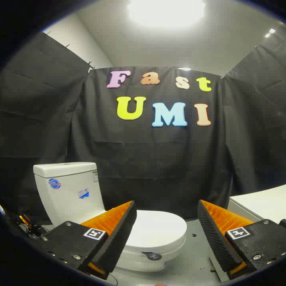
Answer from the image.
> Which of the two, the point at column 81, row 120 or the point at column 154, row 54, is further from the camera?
point at column 154, row 54
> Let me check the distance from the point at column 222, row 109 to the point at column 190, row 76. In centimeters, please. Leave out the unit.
75
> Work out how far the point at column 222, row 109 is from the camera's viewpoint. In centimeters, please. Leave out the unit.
127
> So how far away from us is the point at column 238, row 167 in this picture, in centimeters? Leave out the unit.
87
